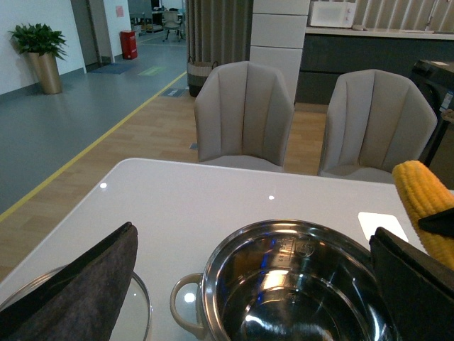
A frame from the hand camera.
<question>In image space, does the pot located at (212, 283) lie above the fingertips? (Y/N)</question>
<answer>N</answer>
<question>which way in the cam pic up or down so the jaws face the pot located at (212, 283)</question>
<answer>down</answer>
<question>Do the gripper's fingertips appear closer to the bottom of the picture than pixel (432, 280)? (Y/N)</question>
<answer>N</answer>
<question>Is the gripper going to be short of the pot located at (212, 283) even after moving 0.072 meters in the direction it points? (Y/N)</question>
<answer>Y</answer>
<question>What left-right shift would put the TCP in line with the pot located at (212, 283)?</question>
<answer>left 0.025 meters</answer>
